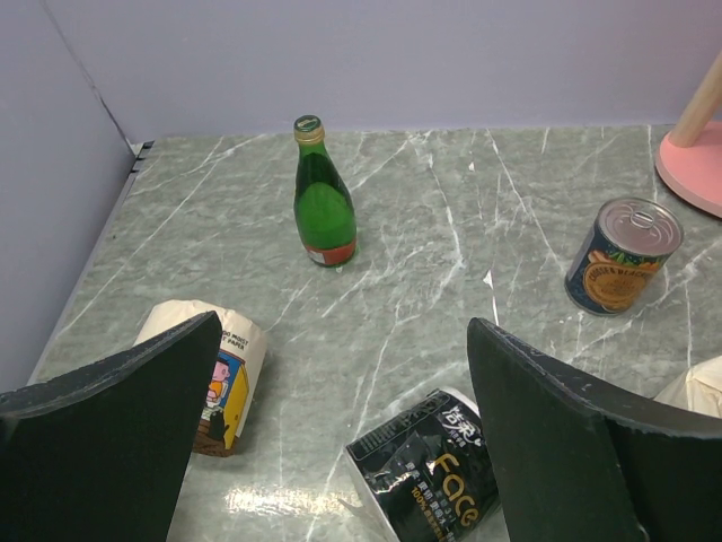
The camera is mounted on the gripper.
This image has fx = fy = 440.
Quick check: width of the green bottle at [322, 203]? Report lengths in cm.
5.2 centimeters
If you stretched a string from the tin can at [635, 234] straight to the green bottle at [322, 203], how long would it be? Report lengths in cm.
30.3 centimeters
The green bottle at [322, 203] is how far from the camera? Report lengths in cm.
46.3 centimeters
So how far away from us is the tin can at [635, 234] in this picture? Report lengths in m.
0.406 meters
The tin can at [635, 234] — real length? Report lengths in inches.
4.9 inches
